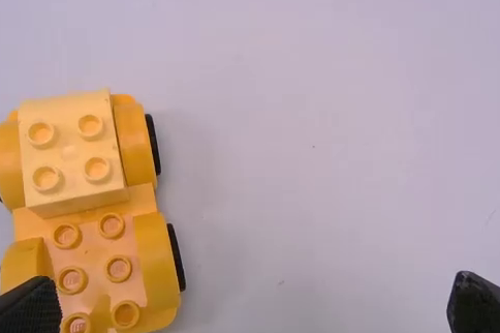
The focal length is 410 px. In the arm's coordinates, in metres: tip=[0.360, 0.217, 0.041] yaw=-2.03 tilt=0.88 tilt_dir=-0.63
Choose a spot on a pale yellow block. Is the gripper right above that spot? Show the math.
Pale yellow block: pixel (68, 141)
Spot straight below the gripper: (214, 308)
Offset right in the image ~ -0.057 m
Offset up in the image ~ 0.051 m
Image right, in the arm's axes = (cos(yaw), sin(yaw)) = (cos(-2.03), sin(-2.03)) = (-0.443, -0.896)
Image up, in the arm's axes = (-sin(yaw), cos(yaw)) = (0.896, -0.443)
Move = offset right * image right + offset up * image up = -0.057 * (-0.443, -0.896) + 0.051 * (0.896, -0.443) = (0.071, 0.028) m
New position = tip + move = (0.360, 0.217) + (0.071, 0.028) = (0.431, 0.245) m
Length of the move = sqrt(0.071**2 + 0.028**2) = 0.076 m
Lined up (within 0.02 m)? 0.076 >= 0.02, so no
